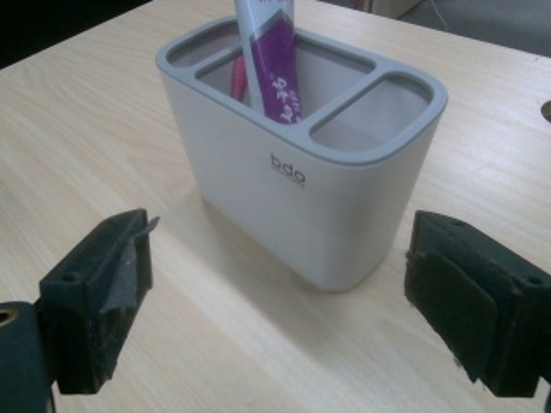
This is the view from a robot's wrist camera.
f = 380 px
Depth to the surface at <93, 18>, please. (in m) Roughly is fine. It's roughly 0.56 metres from the lens.
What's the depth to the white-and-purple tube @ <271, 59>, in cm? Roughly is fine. Depth: 20 centimetres.
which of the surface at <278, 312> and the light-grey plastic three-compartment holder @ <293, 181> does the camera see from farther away The surface at <278, 312> is further.
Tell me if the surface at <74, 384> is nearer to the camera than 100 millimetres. yes
